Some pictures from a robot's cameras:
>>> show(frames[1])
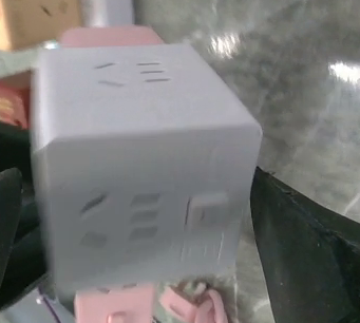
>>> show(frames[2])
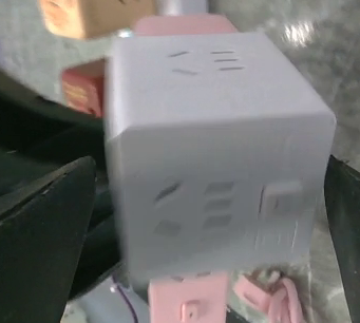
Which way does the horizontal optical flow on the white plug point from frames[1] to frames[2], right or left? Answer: right
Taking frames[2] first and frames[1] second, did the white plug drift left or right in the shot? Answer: left
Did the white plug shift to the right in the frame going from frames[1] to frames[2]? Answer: yes
